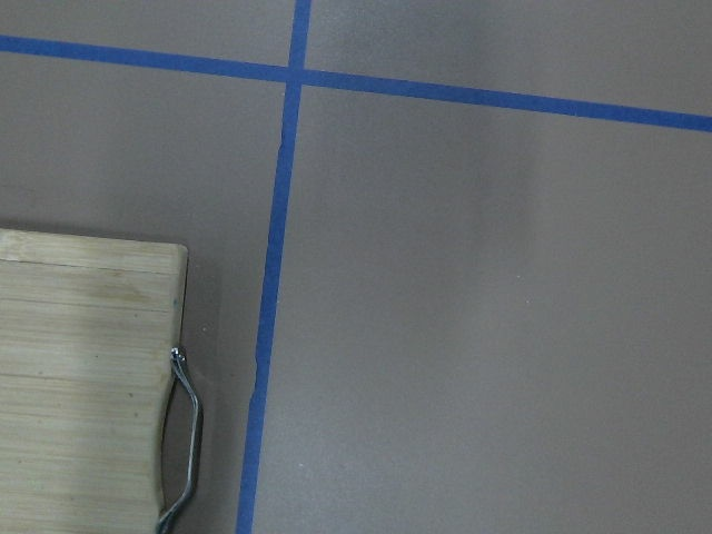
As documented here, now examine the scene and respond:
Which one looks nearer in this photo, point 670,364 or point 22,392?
point 22,392

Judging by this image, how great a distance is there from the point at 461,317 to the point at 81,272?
0.781 ft

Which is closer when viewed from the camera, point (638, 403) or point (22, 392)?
point (22, 392)

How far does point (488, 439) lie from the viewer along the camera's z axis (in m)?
0.335

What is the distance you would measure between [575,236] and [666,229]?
6.2 cm

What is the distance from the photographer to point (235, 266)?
1.087ft

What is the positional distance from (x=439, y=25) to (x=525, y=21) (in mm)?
57

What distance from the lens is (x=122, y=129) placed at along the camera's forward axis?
0.331 meters

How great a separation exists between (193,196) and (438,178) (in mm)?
160

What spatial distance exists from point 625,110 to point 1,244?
405 millimetres

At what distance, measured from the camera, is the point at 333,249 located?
1.096ft

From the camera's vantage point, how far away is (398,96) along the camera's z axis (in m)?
0.338

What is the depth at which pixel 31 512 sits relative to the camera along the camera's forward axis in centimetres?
30.9

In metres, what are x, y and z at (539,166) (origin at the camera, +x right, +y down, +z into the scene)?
(0.120, -0.065, 0.340)

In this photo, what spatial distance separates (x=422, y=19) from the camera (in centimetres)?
33.9

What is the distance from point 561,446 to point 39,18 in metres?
0.439

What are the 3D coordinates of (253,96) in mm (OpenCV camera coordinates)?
(-68, -110, 334)

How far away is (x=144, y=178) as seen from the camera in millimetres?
331

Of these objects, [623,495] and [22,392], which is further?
[623,495]

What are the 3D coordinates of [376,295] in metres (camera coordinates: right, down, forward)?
(0.012, 0.020, 0.335)

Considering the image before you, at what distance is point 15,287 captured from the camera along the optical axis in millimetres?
310
